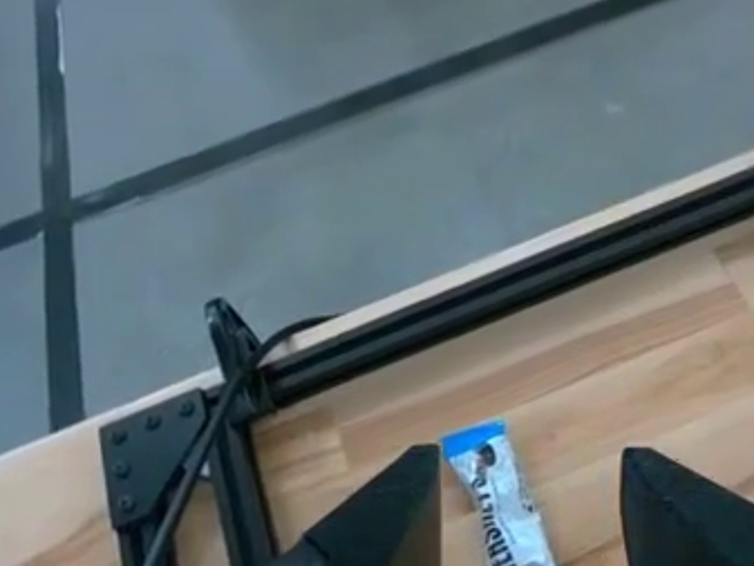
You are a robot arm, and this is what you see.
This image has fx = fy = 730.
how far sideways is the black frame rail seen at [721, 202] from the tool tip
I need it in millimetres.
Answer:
right by 132 millimetres
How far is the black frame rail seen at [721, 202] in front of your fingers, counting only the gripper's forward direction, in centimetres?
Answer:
~31.6 centimetres
